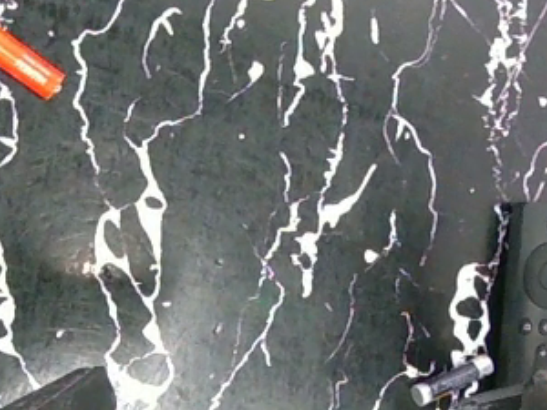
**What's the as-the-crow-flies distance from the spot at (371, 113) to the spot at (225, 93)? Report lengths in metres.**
Roughly 0.066 metres

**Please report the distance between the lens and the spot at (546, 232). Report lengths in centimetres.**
Roughly 34.1 centimetres

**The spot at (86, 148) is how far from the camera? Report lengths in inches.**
Roughly 10.1 inches

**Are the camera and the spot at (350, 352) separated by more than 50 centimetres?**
No

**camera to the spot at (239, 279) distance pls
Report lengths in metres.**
Roughly 0.280 metres

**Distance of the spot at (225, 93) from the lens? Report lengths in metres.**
Roughly 0.280 metres

